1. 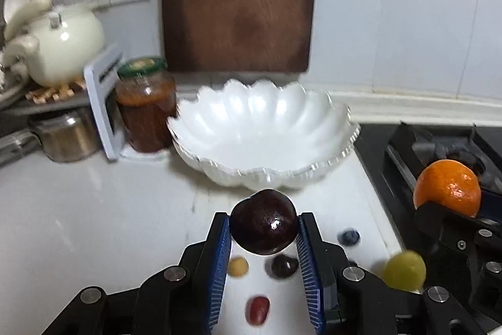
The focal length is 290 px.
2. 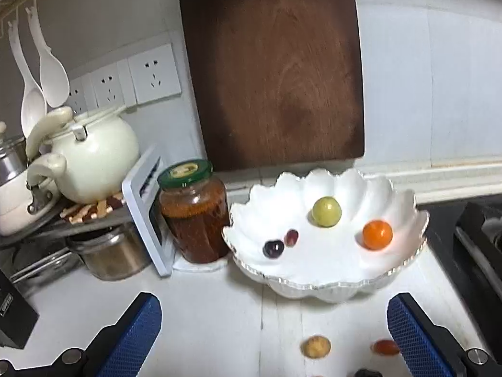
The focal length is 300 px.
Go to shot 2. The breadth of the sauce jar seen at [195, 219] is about 9.5 centimeters.
